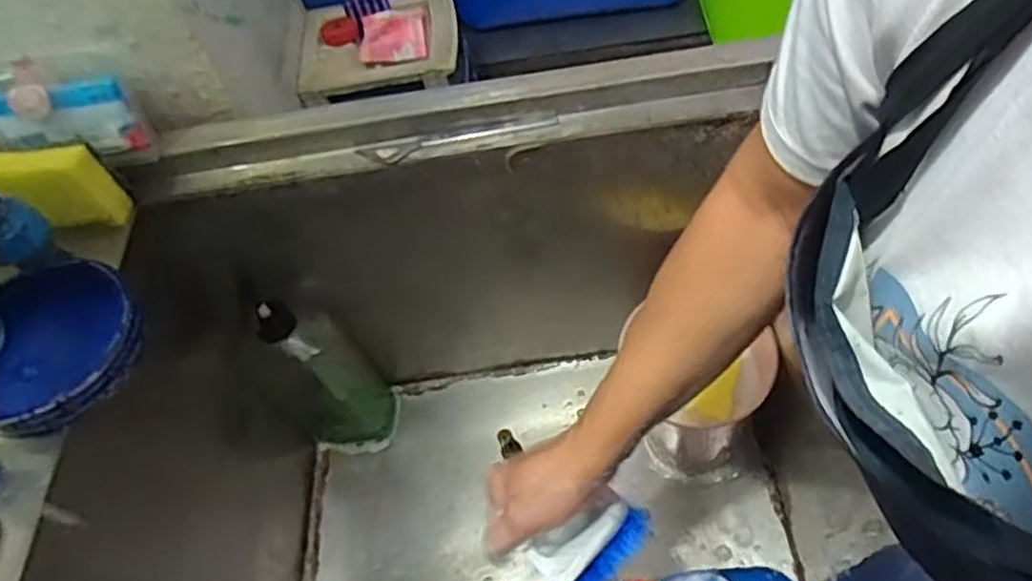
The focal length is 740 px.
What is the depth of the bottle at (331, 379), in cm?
76.7
